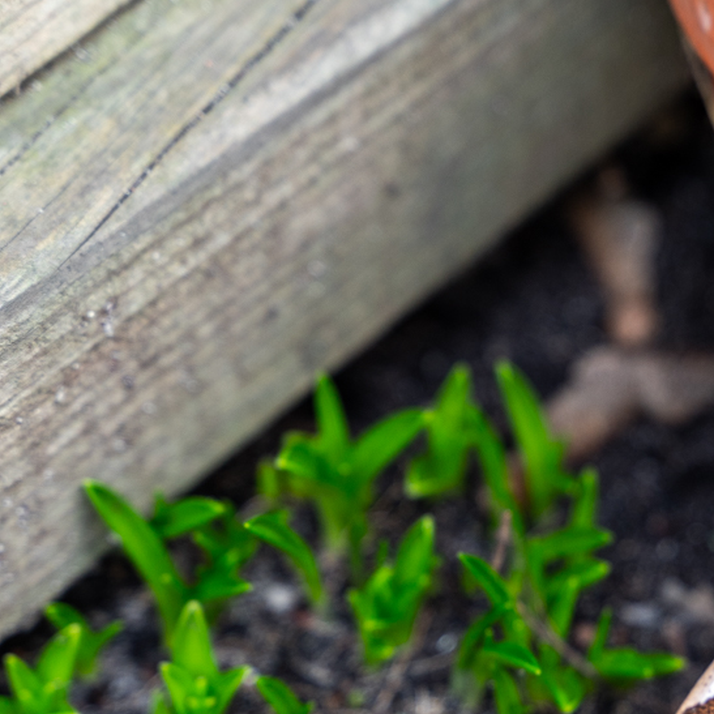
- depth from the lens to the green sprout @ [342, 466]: 30.0 centimetres.
